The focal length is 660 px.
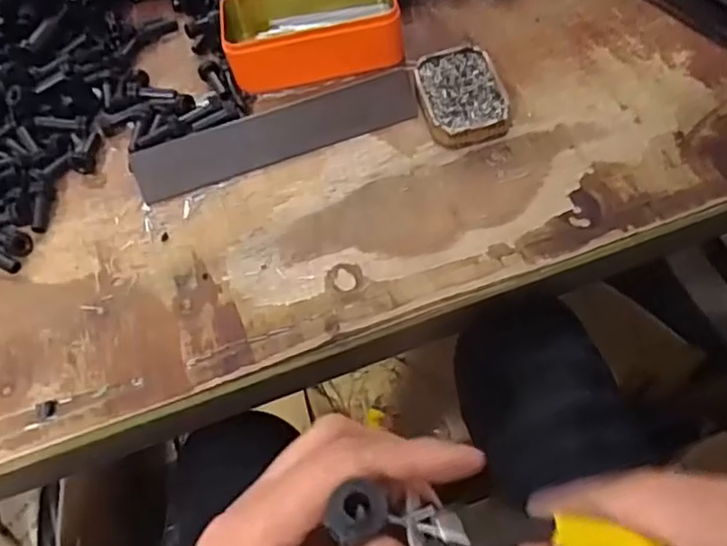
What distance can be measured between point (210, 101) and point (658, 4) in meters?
0.38

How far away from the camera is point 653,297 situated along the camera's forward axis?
1102 mm

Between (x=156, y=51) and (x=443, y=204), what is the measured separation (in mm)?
310

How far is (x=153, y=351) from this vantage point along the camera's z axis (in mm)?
435

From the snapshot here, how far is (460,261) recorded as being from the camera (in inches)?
17.34

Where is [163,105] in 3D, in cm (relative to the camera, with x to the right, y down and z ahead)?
(-16.2, -13.5, 54.0)

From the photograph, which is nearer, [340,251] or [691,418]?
[340,251]

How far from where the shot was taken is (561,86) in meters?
0.51

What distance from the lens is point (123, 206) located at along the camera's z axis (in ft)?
1.65

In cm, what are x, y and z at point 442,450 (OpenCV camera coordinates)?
(2.6, 5.8, 21.5)

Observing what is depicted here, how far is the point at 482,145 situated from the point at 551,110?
62 millimetres

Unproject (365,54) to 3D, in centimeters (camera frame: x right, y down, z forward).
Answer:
(0.2, -17.8, 53.7)

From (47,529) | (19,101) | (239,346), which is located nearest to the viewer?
(239,346)

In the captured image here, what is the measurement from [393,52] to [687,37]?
0.773 feet

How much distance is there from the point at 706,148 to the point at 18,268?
1.630 ft

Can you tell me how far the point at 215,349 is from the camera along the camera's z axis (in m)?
0.43

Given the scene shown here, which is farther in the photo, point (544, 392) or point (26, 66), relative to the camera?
point (26, 66)

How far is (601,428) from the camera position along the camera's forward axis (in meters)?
0.43

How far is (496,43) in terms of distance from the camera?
1.772ft

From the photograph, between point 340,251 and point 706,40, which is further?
point 706,40

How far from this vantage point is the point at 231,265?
0.46m

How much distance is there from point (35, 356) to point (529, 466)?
0.34 meters

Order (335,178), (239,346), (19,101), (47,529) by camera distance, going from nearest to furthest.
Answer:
1. (239,346)
2. (335,178)
3. (19,101)
4. (47,529)
